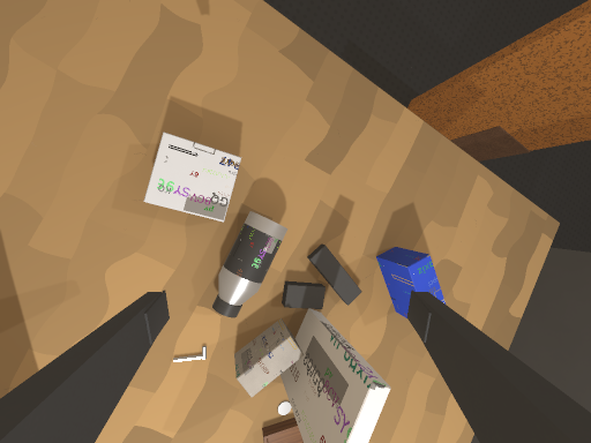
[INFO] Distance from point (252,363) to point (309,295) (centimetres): 9.9
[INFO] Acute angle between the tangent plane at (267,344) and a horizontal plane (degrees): 90
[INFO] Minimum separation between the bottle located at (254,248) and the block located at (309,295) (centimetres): 3.3
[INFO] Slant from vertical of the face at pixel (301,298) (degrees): 90
